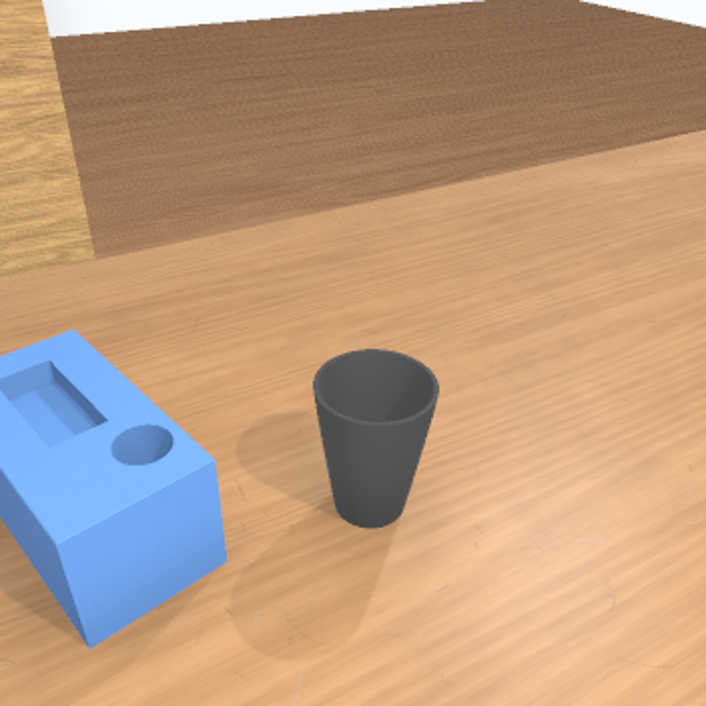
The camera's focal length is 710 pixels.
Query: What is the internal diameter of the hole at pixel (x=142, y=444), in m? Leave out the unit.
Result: 0.026
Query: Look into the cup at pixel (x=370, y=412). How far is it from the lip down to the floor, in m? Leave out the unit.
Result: 0.070
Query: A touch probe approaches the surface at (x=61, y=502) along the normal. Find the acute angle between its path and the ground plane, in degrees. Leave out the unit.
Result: 90
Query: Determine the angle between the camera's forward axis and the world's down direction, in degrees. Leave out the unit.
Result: 55
